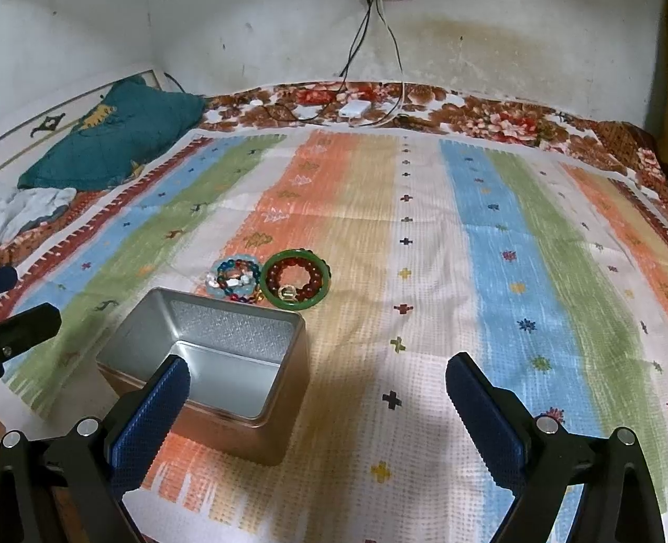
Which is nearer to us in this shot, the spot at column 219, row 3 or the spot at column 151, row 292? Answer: spot at column 151, row 292
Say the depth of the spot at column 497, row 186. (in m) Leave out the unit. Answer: 0.524
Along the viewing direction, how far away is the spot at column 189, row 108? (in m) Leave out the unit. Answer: 0.889
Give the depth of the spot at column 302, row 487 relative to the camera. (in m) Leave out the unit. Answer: 0.179
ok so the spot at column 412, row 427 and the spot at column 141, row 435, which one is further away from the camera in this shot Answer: spot at column 412, row 427
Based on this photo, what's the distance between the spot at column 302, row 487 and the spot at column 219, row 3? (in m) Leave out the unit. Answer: 1.388
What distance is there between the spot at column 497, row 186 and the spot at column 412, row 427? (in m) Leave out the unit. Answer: 0.479
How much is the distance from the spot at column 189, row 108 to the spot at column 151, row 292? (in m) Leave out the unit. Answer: 0.912
